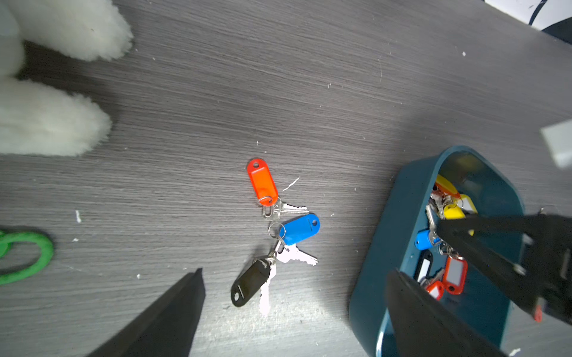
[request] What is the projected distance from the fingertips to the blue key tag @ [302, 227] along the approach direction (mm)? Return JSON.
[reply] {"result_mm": 109}
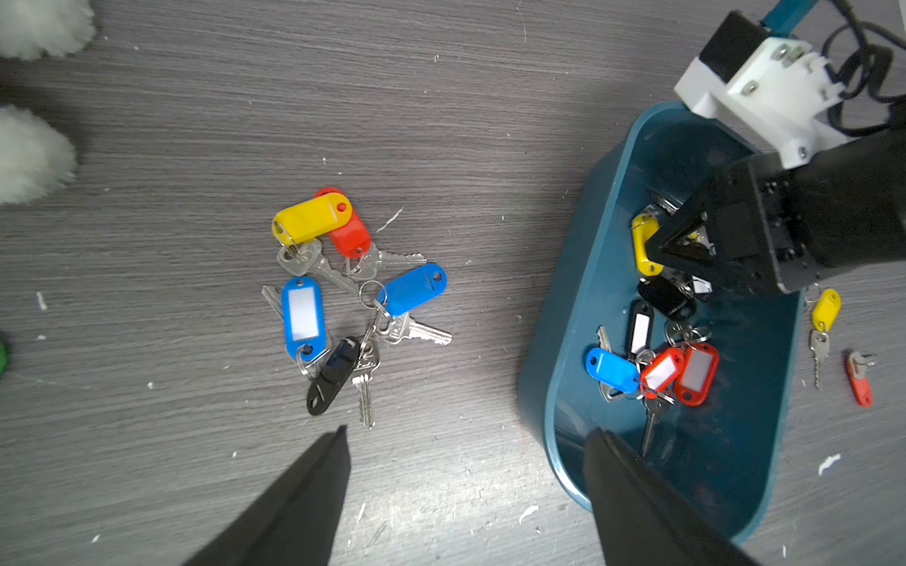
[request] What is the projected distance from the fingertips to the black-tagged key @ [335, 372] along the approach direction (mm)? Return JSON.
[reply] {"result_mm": 82}
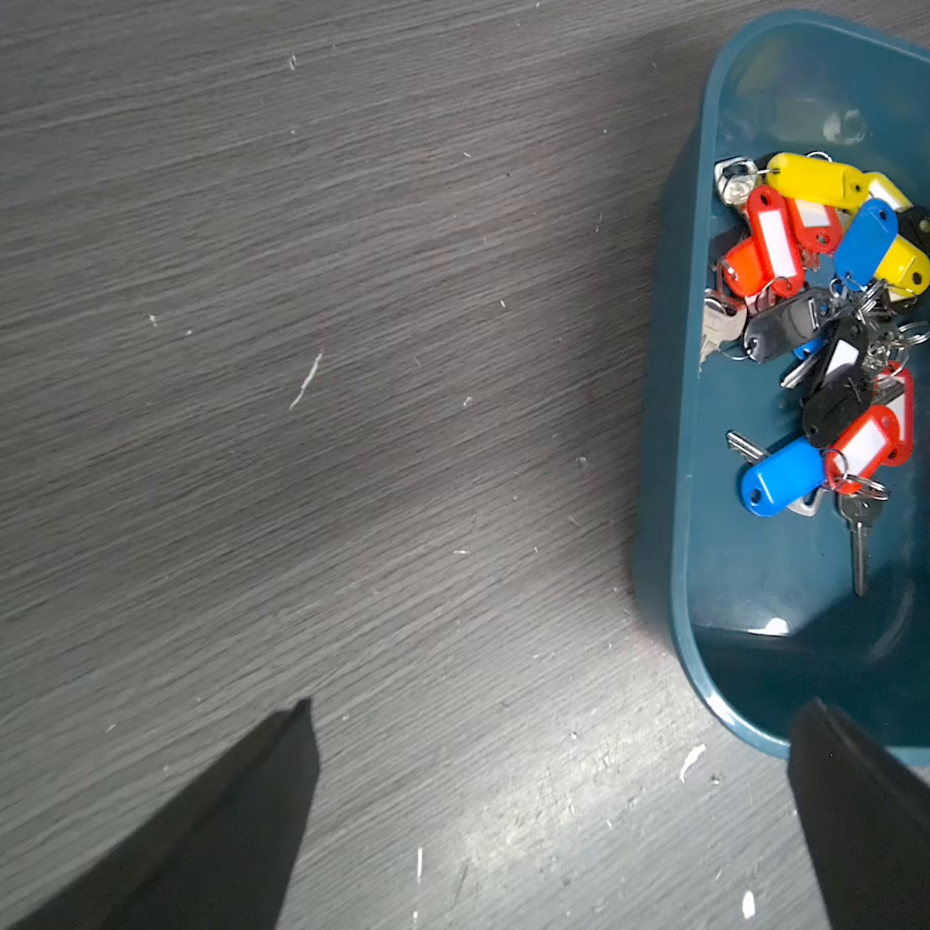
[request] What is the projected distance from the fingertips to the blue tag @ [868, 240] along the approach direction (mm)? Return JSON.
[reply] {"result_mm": 193}
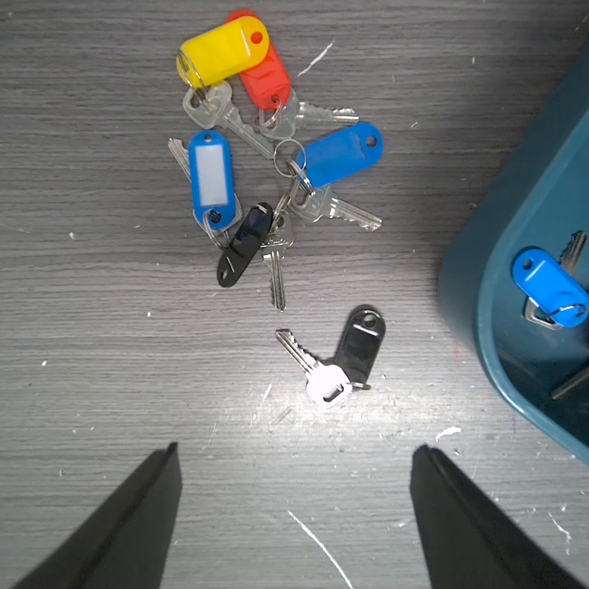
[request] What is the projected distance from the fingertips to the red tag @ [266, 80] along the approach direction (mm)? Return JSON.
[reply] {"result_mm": 132}
